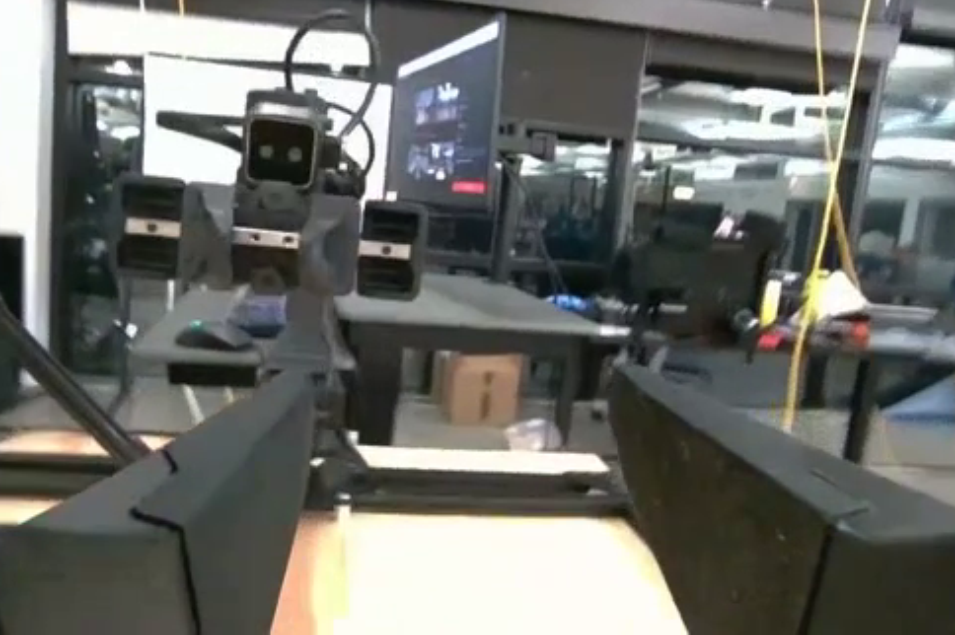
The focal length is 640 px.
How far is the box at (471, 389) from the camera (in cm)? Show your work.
Actual size: about 45.0 cm
Edge pixels: (434, 387), (518, 392)
Size in pixels = sqrt((518 - 434)^2 + (392 - 387)^2) = 84 px
Distance from the camera = focal length * actual size / size in pixels = 640 * 45.0 / 84 = 342.9 cm
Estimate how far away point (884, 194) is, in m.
3.842
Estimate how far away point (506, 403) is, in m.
3.373
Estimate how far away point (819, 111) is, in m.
3.797
